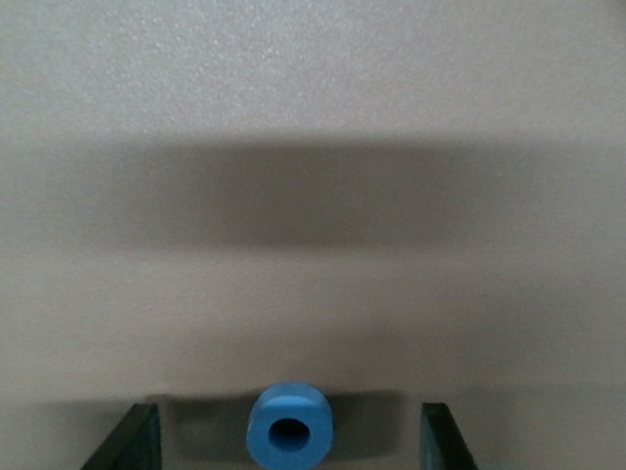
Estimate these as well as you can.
Question: Point column 193, row 376 is less than 60 mm from camera, true? Format: JSON
Answer: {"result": false}

Question: Out of point column 562, row 403 and point column 67, row 7, which one is the farther away? Format: JSON
Answer: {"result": "point column 562, row 403"}

Question: What is the depth value of point column 591, row 271? Measure in mm. Format: JSON
Answer: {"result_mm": 152}

